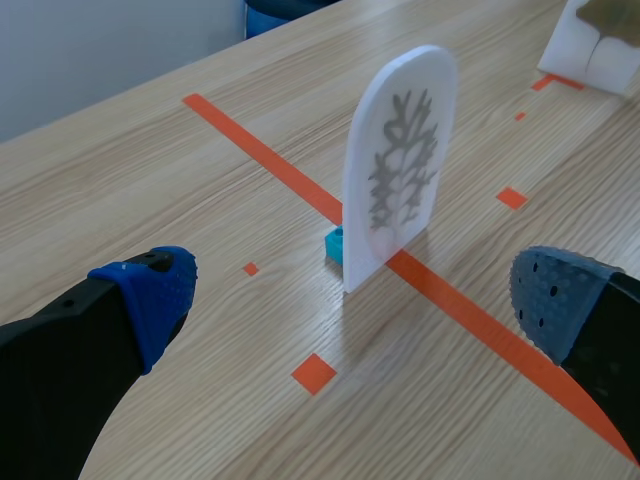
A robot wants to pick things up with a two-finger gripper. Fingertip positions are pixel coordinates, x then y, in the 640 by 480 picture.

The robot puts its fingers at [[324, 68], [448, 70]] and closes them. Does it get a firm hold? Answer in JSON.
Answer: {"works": false, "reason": "misses"}

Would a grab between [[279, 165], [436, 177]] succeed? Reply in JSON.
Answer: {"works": false, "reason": "misses"}

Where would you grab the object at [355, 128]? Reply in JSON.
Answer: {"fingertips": [[359, 94], [452, 134]]}

